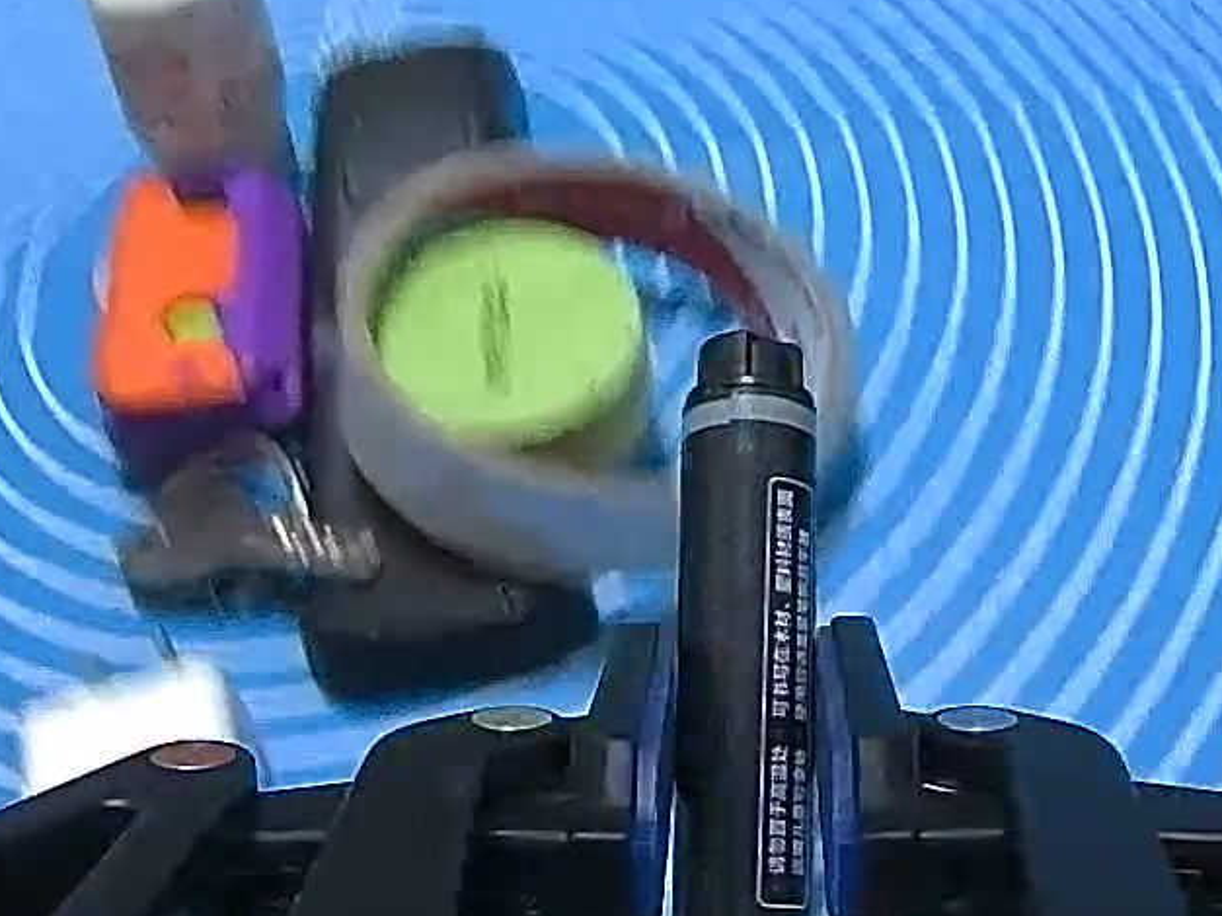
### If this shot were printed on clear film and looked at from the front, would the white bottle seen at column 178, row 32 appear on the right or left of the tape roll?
Left.

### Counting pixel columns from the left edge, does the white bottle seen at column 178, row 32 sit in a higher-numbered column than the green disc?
No.

